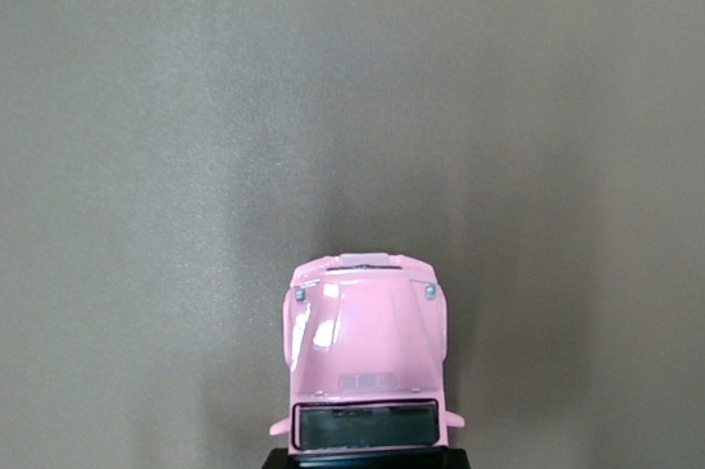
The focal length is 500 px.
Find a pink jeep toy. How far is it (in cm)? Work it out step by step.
Pixel: (364, 313)
Edges: (357, 254), (368, 448)
Span in the image = √((368 - 357)² + (448 - 254)²) = 194 px
True span ≈ 5.5 cm
Depth = focal length × true span / span in the image = 500 × 5.5 / 194 = 14.2 cm
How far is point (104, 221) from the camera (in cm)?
16.0
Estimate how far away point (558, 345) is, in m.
0.184
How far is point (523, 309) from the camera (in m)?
0.181
